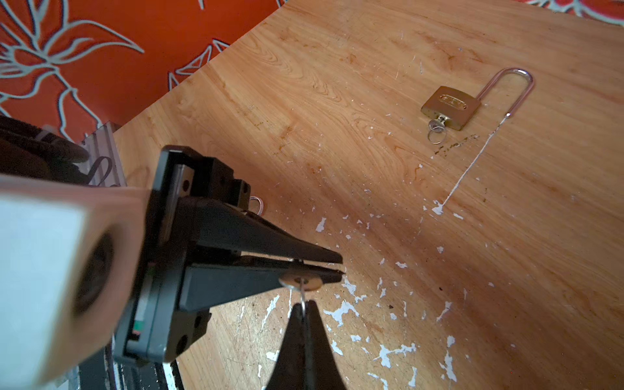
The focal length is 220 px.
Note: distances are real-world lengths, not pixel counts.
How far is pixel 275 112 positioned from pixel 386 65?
209mm

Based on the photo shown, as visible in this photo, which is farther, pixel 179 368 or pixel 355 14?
pixel 355 14

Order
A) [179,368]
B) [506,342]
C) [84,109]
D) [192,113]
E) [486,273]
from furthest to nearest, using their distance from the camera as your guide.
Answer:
[84,109]
[192,113]
[179,368]
[486,273]
[506,342]

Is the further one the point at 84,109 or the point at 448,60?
the point at 84,109

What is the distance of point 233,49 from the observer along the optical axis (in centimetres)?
52.4

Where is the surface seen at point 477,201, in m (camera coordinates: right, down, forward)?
(0.200, 0.014, 0.252)

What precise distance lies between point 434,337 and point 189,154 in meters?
0.259

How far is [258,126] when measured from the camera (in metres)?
0.394

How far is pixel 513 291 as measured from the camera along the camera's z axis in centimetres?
21.1

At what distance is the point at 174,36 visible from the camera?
505mm

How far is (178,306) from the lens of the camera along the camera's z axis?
104 millimetres

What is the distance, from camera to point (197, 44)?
21.31 inches

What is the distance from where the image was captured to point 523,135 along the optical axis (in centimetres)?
27.1

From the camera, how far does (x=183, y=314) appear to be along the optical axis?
0.108 meters

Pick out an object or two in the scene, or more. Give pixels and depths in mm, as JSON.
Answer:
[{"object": "key", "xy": [301, 280], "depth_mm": 112}]

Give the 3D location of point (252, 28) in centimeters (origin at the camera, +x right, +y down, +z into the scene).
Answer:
(-12.9, -37.2, 54.5)

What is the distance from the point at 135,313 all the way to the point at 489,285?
29.0cm

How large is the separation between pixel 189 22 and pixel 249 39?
0.138 meters
